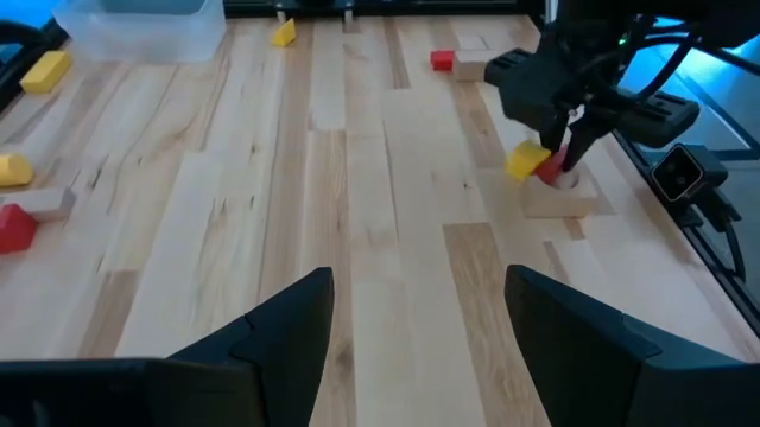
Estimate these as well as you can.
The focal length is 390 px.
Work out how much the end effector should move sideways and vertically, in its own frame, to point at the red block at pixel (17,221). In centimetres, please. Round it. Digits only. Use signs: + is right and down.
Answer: (-33, 6)
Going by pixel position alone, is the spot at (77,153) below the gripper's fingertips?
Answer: no
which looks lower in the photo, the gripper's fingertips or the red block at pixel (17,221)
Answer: the gripper's fingertips
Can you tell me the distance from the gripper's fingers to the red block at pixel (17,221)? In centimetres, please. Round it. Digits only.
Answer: 39
